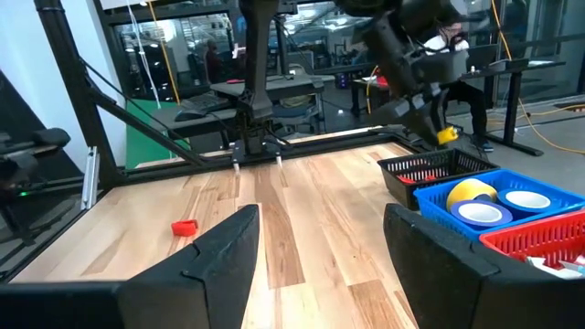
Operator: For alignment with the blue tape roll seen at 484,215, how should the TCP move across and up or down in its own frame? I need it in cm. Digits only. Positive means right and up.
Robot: 20.3, -11.4
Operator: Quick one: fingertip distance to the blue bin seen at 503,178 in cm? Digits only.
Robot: 41.7
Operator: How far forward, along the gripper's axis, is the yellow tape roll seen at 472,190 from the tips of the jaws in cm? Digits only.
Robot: 24.9
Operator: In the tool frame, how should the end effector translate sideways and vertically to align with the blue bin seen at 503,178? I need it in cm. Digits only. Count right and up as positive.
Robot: 28.1, -10.7
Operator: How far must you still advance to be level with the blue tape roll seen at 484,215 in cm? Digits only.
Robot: 19.9
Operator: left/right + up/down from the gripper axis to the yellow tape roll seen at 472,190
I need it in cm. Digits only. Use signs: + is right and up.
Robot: 21.4, -10.7
